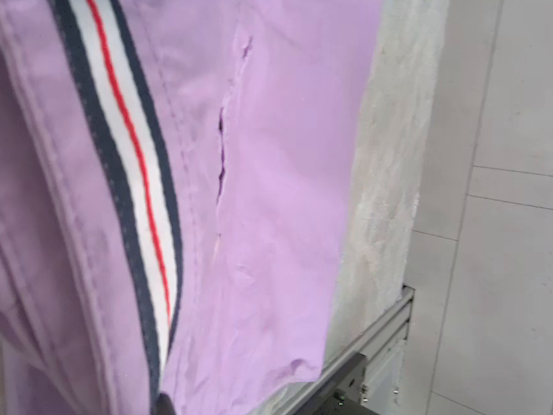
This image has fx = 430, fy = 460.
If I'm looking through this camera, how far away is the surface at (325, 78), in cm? 26.5 cm
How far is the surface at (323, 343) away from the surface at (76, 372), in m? 0.305 m
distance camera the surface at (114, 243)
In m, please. 0.079 m
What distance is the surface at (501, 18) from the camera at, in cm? 63.0 cm
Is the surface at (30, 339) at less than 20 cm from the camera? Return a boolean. true
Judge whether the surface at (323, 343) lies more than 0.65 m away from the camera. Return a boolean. false
